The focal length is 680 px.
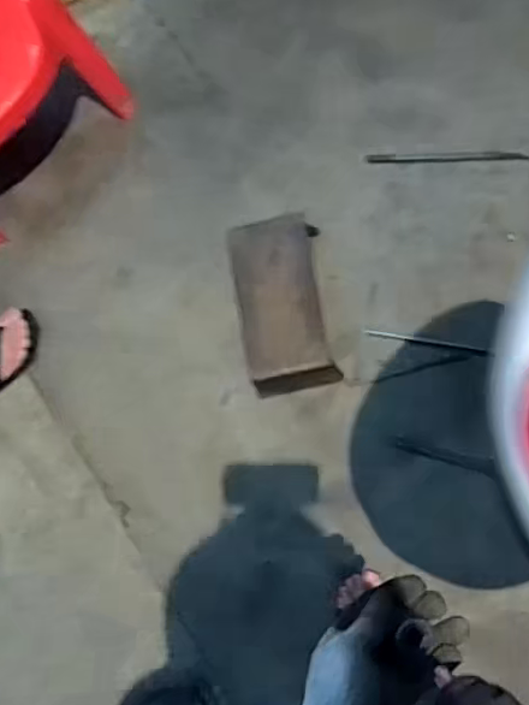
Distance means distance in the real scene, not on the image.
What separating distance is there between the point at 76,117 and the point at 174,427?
2.355 feet

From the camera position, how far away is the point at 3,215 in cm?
164.1

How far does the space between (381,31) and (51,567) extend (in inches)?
51.96

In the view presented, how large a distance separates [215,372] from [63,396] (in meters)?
0.315

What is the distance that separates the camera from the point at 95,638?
1403 millimetres

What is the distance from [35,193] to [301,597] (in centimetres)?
105.9

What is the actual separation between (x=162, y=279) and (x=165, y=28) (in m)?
0.679

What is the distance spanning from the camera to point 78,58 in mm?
1581

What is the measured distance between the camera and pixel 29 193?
165.4 centimetres

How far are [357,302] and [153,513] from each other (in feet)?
1.978

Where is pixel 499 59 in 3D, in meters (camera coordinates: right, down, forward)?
(0.492, -0.591, 1.462)

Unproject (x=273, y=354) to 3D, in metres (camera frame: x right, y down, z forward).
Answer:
(0.022, 0.012, 1.344)

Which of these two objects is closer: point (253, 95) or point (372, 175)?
point (372, 175)

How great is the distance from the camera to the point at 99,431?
56.95 inches

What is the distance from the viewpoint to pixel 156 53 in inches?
68.01

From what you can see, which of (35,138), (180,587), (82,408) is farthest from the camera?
(35,138)

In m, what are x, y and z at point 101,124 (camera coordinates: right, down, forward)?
(-0.344, -0.481, 1.669)

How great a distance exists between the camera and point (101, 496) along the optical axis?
1438 millimetres

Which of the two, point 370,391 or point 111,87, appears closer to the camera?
point 370,391

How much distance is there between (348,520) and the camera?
1.335 metres

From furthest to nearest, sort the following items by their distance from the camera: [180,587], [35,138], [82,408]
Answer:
[35,138] → [82,408] → [180,587]

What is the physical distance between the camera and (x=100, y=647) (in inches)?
55.22

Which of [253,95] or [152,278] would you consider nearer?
[152,278]
